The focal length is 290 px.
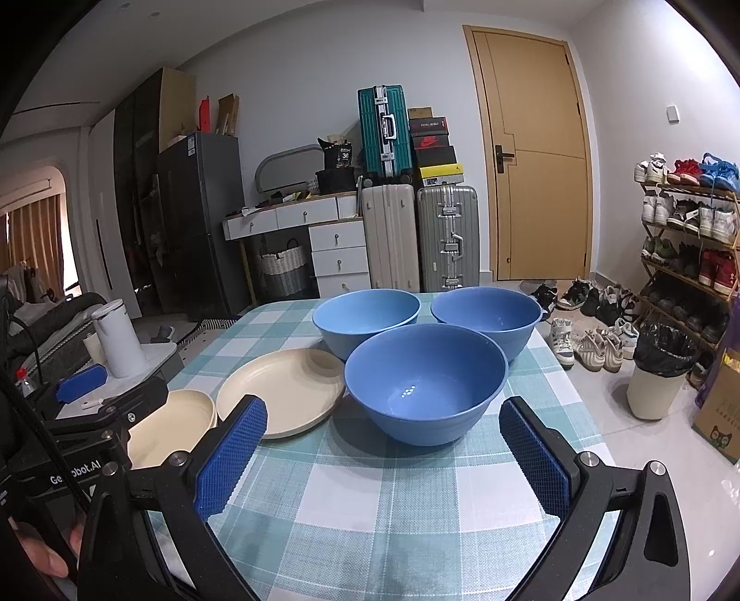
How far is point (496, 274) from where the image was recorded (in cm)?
204.5

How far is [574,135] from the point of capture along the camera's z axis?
147.3 centimetres

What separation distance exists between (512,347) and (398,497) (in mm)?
237

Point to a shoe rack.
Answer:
[689,250]

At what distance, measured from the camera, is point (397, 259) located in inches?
63.03

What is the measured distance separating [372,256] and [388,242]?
0.129 meters

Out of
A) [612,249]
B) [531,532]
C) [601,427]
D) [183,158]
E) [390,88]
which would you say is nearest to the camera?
[531,532]

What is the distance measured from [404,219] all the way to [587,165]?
1628mm

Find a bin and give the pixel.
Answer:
[659, 370]

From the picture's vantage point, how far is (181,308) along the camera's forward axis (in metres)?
1.924

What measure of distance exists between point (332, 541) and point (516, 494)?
17.4cm

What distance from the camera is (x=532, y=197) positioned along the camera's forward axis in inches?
69.24

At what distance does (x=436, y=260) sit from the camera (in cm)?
156.8

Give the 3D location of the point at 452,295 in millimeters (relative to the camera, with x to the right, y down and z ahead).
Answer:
(112, -40, 452)

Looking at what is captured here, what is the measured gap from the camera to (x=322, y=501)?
22.9 cm

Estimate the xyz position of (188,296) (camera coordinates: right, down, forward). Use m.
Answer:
(-1.529, -0.188, 1.853)

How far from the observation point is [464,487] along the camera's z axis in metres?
0.230

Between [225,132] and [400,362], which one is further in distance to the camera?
[225,132]

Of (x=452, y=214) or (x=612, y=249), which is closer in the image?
(x=452, y=214)
